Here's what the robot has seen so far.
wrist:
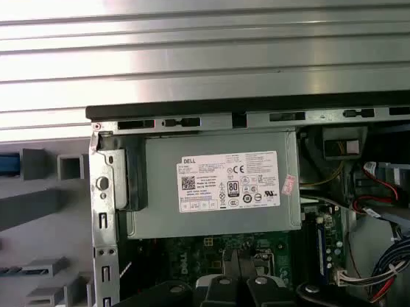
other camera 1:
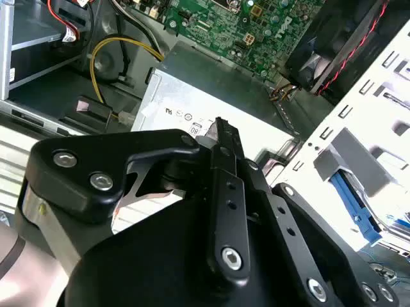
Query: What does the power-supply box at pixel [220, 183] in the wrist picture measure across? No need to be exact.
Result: About 77 mm.
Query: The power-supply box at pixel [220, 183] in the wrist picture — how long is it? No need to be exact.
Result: About 115 mm.
